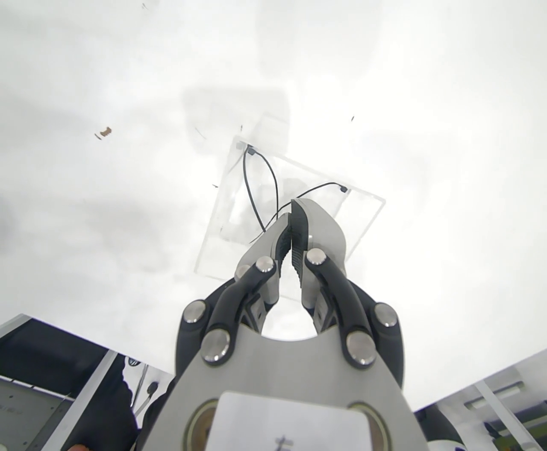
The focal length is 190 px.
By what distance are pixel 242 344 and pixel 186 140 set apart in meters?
0.13

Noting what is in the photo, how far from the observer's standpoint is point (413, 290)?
20.1 cm

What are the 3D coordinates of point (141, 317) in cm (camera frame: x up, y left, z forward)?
(-11.6, 16.0, 20.6)

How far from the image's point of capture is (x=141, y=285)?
0.19m

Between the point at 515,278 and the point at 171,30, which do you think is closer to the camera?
the point at 171,30

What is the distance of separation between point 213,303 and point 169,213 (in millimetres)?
107

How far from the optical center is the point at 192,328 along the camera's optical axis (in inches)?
2.70

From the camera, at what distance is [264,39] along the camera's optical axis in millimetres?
112

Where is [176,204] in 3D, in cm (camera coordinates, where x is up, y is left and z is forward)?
(0.5, 9.1, 15.2)

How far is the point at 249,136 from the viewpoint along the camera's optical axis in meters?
0.13

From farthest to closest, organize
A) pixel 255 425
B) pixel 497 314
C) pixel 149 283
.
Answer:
pixel 497 314
pixel 149 283
pixel 255 425

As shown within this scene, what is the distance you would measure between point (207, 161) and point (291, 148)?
6.3 cm

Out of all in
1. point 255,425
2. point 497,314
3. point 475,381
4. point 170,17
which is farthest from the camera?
point 475,381

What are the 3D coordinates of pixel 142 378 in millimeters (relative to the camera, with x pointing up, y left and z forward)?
(-1162, 1021, 1321)

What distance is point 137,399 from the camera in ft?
4.46

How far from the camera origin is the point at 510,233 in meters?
0.17

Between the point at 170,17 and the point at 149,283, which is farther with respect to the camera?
the point at 149,283

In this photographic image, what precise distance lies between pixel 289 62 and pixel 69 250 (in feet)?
0.77

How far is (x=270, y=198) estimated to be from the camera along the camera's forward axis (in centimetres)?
15.3

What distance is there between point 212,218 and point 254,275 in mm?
95

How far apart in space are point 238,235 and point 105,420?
906 millimetres

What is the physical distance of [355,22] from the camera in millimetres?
111

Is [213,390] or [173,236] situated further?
[173,236]
